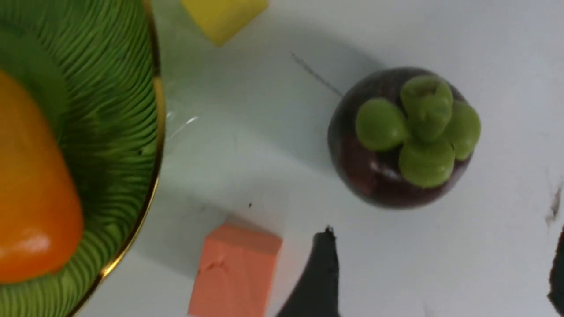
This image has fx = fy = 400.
Tell me how far into the scene the mangosteen at 396,141 sits, measured from the camera. Measure in metres.
0.159
Say the depth of the surface at 64,70. Measure in metres.
0.231
Is the surface at 197,41 in front of the surface at 448,160, as seen from the camera?
No
Can you estimate how far the surface at 64,70 is from the mangosteen at 396,141, in metres?
0.192
How far away from the viewer does the surface at 225,95 sit, in metres?
0.227
